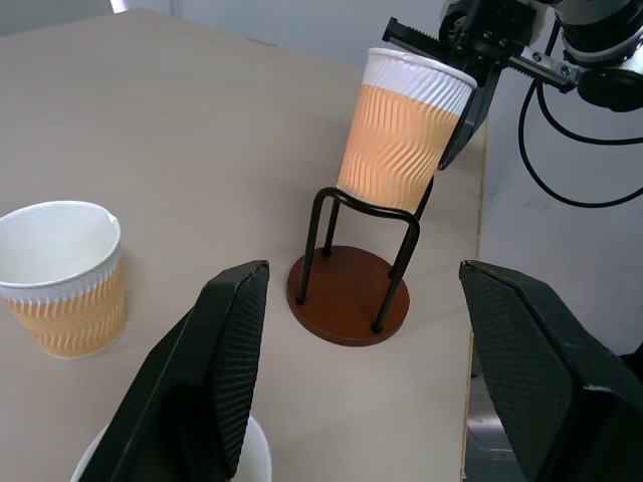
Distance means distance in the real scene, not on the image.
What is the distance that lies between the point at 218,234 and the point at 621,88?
370mm

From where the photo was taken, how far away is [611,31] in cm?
29.8

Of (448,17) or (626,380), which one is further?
(448,17)

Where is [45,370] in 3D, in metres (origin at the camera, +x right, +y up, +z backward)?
(-0.171, -0.079, -0.243)

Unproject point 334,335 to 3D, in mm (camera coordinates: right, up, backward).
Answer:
(9, -68, -290)

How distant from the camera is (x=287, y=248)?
0.361 metres

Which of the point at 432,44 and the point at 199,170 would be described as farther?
the point at 199,170

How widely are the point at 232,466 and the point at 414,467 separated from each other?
0.700ft

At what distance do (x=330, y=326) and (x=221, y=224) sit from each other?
150 mm

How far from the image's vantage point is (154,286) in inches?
12.02

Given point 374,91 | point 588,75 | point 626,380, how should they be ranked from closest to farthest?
point 626,380
point 374,91
point 588,75

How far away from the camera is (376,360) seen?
11.58 inches

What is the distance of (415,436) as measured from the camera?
261 millimetres

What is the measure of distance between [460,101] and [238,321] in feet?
0.681

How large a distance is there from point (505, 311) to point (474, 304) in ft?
0.060

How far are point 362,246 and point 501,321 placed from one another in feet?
0.986

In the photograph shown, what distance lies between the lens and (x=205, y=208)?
0.386 m

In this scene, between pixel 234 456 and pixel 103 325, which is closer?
pixel 234 456

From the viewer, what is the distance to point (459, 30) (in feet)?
0.858

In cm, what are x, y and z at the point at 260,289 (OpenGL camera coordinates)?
(-1.5, -1.1, -9.7)

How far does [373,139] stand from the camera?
24.6 cm

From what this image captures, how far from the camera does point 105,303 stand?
23.4 cm

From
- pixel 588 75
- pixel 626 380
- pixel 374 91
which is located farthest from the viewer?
pixel 588 75
